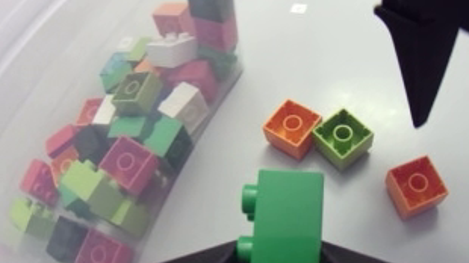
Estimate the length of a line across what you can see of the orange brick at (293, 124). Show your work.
Real size ≈ 3.6 cm
Edges: (280, 148), (304, 107)
Apparent size = √((304 - 280)² + (148 - 107)²) = 48 px
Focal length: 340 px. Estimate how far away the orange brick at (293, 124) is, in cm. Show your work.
Depth = focal length · real size / apparent size = 340 · 3.6 / 48 = 25.5 cm
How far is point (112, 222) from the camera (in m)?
0.193
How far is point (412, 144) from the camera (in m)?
0.249
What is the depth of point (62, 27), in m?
0.104
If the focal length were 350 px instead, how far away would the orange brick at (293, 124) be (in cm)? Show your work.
Depth = focal length · real size / apparent size = 350 · 3.6 / 48 = 26.2 cm
